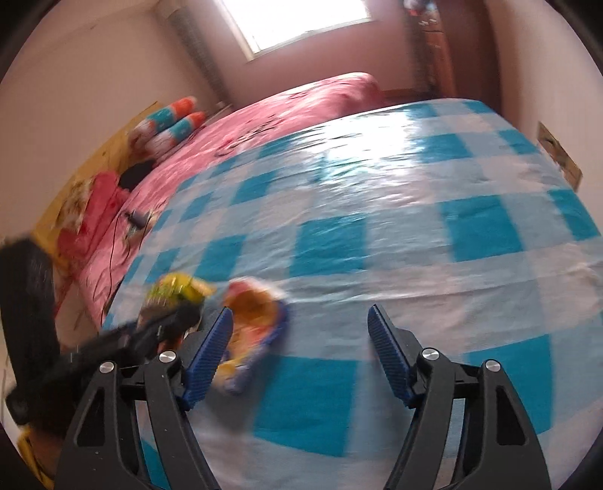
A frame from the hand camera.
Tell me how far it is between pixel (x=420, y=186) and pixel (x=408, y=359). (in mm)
Just about 150 mm.

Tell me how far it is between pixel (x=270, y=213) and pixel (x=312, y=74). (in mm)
Just about 2500 mm.

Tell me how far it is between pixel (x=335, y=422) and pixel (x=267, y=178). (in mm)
Just about 272 mm.

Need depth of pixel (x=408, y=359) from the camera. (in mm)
I'd estimate 71 mm.

